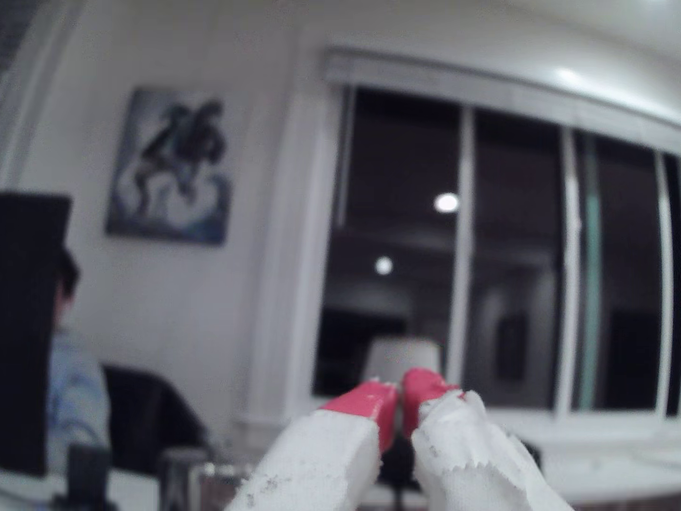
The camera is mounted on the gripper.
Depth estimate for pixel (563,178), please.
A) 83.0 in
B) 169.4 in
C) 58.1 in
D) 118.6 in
C
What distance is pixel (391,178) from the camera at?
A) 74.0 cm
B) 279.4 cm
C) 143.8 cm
C
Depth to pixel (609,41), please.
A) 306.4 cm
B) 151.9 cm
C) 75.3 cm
B
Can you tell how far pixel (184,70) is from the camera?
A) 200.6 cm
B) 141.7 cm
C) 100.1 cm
B
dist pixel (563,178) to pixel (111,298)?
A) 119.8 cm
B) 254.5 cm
A
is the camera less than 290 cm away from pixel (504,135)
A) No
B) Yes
B
